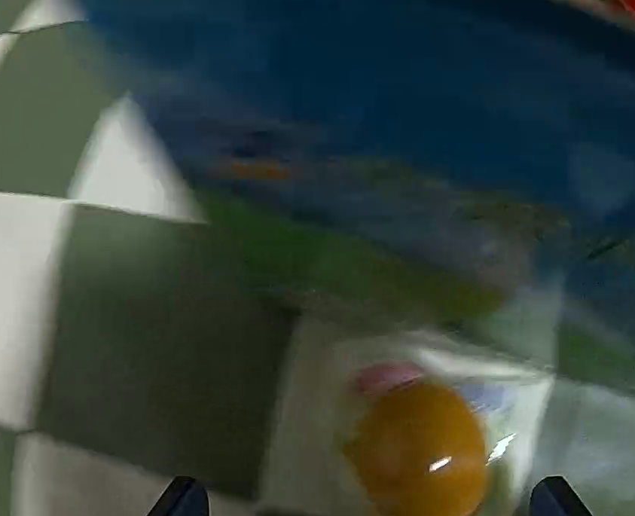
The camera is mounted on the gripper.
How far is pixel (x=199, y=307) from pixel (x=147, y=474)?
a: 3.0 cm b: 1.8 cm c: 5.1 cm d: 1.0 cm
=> c
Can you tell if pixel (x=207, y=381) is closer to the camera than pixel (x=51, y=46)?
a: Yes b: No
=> a
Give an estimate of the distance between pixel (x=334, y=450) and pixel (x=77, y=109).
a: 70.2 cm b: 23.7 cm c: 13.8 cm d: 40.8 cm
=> c
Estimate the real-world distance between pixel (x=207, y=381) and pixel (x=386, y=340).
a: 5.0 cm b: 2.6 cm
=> a
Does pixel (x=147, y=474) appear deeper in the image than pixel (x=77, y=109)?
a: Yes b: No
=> b
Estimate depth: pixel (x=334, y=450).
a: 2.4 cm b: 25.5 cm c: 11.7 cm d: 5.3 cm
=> c
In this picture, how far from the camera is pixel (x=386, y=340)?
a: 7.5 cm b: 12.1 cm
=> b
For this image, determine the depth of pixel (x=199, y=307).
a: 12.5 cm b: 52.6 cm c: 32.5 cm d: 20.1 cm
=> a
